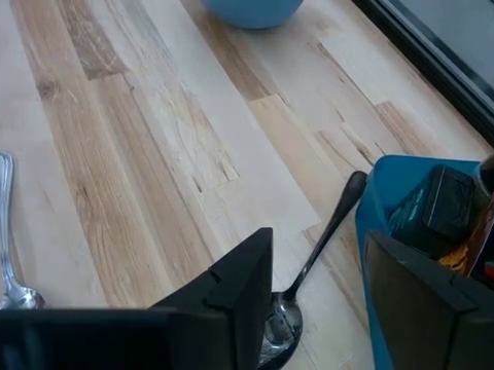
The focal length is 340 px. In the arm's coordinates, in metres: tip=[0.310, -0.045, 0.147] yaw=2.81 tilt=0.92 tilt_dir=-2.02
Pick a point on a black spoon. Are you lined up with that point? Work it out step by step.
Black spoon: pixel (283, 329)
Where the gripper would land, going straight down: (274, 322)
Error right in the picture ≈ 0.007 m
Error up in the picture ≈ -0.004 m
Picture right, in the arm's axes = (cos(yaw), sin(yaw)) = (cos(2.81), sin(2.81)) = (-0.946, 0.326)
Picture up, in the arm's axes = (-sin(yaw), cos(yaw)) = (-0.326, -0.946)
Move = error right × picture right + error up × picture up = 0.007 × (-0.946, 0.326) + (-0.004) × (-0.326, -0.946) = (-0.005, 0.006) m
Target = tip + move = (0.310, -0.045) + (-0.005, 0.006) = (0.305, -0.039) m
Length of the move = √((-0.005)² + 0.006²) = 0.008 m
Lined up (within 0.02 m)? 0.008 < 0.02, so yes
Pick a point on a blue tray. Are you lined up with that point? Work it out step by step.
Blue tray: pixel (399, 171)
Where the gripper would land, going straight down: (274, 322)
Error right in the picture ≈ 0.093 m
Error up in the picture ≈ 0.109 m
Picture right, in the arm's axes = (cos(yaw), sin(yaw)) = (cos(2.81), sin(2.81)) = (-0.946, 0.326)
Picture up, in the arm's axes = (-sin(yaw), cos(yaw)) = (-0.326, -0.946)
Move = error right × picture right + error up × picture up = 0.093 × (-0.946, 0.326) + 0.109 × (-0.326, -0.946) = (-0.124, -0.073) m
Target = tip + move = (0.310, -0.045) + (-0.124, -0.073) = (0.186, -0.118) m
Length of the move = √((-0.124)² + (-0.073)²) = 0.144 m
Lined up (within 0.02 m)? 0.144 ≥ 0.02, so no
